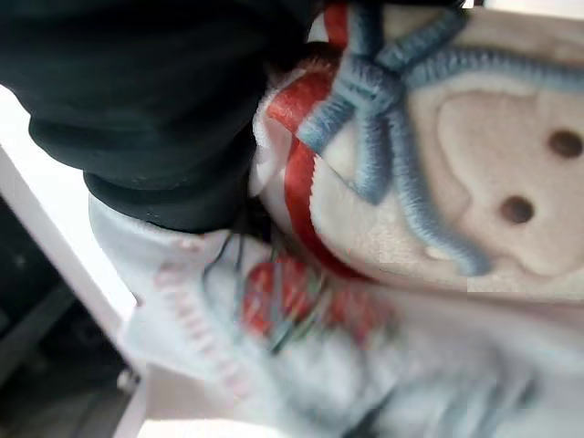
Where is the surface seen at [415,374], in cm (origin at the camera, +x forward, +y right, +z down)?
(8.1, 3.8, 4.0)

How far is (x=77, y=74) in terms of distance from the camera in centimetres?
4.3

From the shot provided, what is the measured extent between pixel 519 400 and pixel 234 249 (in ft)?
0.29

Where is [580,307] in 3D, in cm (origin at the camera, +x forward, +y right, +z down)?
(8.2, 8.7, 2.2)

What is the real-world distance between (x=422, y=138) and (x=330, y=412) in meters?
0.08

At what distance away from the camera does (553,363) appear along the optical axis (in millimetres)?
80

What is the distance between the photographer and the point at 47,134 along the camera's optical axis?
5.7 cm

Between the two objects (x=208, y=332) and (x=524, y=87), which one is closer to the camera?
(x=524, y=87)

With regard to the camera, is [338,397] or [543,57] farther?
[338,397]

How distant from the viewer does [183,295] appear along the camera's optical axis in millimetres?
82

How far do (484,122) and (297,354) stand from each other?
7.9 centimetres

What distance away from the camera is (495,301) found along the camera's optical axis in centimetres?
8.4

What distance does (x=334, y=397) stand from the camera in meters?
0.09

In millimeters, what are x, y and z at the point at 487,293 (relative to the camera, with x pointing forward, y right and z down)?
(81, 58, 17)

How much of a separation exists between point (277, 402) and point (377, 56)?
104mm

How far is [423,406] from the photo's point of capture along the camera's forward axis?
8.1cm

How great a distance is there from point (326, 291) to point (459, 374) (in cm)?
4.2

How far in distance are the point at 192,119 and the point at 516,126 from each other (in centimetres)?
7.5

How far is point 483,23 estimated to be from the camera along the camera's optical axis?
0.205 ft

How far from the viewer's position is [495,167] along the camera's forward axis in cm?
7.0
